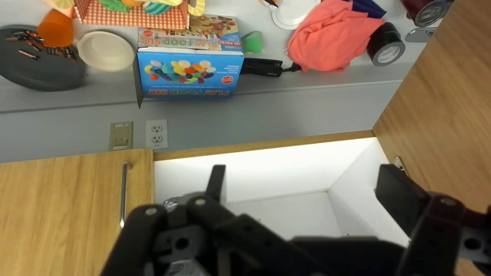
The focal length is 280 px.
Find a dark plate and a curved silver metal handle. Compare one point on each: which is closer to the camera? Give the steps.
Dark plate: pixel (50, 74), depth ≈ 90.4 cm
Curved silver metal handle: pixel (127, 167), depth ≈ 43.6 cm
Depths: 43.6 < 90.4
Answer: curved silver metal handle
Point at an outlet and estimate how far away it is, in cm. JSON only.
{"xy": [155, 129], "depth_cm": 91.3}
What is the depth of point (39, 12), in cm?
74.9
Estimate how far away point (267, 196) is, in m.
0.76
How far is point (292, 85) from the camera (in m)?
1.04
